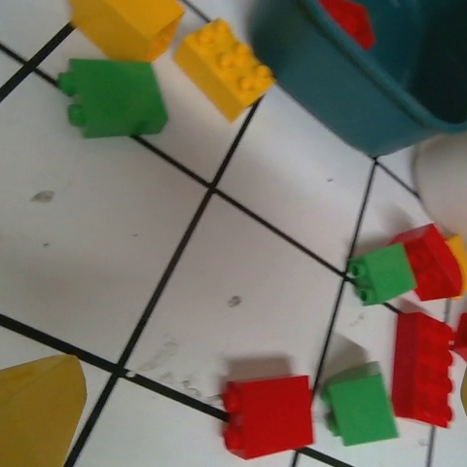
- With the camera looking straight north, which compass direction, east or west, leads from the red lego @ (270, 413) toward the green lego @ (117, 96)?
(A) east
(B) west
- (B)
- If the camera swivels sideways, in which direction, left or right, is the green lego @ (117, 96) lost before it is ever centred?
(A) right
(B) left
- (A)
